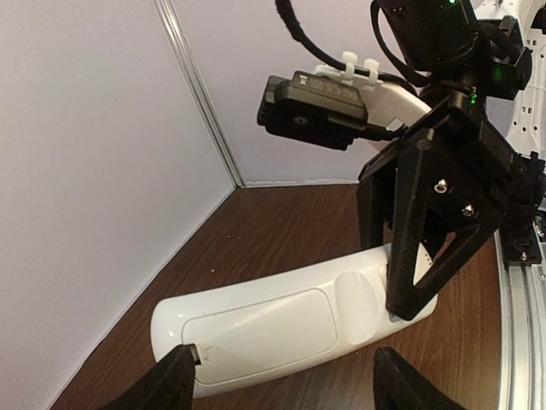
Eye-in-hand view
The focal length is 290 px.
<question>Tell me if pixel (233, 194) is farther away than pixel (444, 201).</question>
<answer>yes</answer>
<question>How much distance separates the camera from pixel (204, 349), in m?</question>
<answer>0.097m</answer>
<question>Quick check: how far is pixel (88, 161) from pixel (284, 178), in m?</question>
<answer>0.543m</answer>
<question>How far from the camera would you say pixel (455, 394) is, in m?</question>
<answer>0.249m</answer>
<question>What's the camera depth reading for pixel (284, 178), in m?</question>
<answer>0.852m</answer>
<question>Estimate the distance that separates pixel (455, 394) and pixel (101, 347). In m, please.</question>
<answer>0.646m</answer>
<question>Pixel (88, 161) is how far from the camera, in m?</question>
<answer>0.536m</answer>
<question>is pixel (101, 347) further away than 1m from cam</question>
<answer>no</answer>
